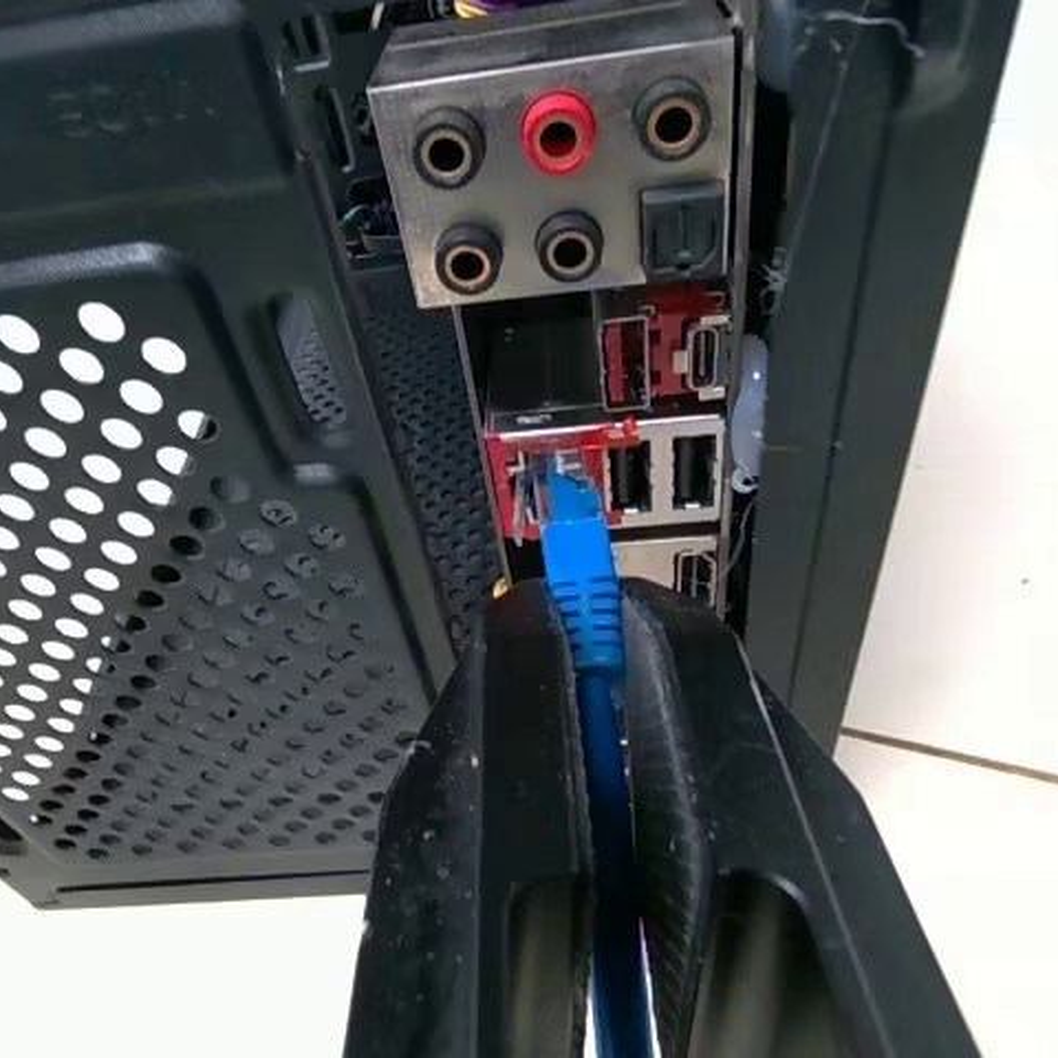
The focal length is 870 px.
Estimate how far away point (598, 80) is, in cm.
8.7
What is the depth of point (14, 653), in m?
0.142
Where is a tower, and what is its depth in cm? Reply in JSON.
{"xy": [89, 329], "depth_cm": 10.0}
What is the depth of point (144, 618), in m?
0.136
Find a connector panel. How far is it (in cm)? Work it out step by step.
Pixel: (560, 168)
Endpoints: (383, 168), (742, 127)
Size in the image = √((742 - 383)² + (168 - 127)²) = 361 px
Real size ≈ 3.8 cm
Distance from the camera = focal length × real size / size in the image = 870 × 3.8 / 361 = 9.2 cm
